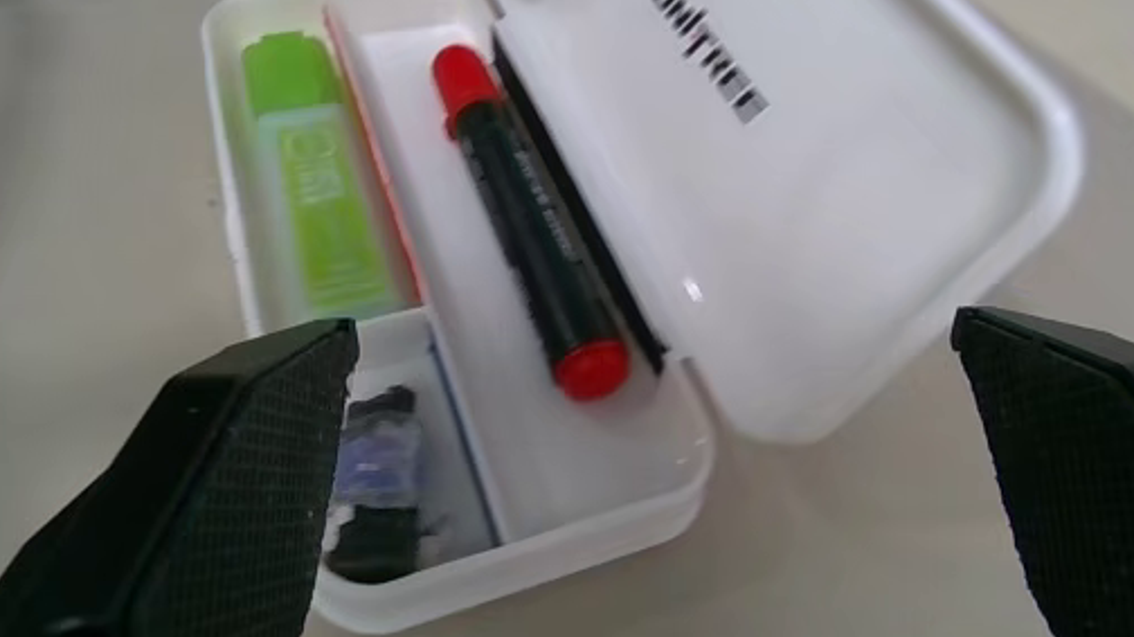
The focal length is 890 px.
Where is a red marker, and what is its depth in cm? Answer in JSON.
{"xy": [572, 323], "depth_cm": 19.7}
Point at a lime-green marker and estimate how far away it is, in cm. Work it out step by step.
Position in the image: (327, 217)
Edge pixels: (264, 183), (368, 168)
Span in pixels = √((368 − 264)² + (183 − 168)²) = 105 px
Real span ≈ 2.7 cm
Distance = focal length × real span / span in pixels = 890 × 2.7 / 105 = 22.9 cm
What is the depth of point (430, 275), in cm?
23.5
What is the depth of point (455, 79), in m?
0.254
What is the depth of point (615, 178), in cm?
22.9
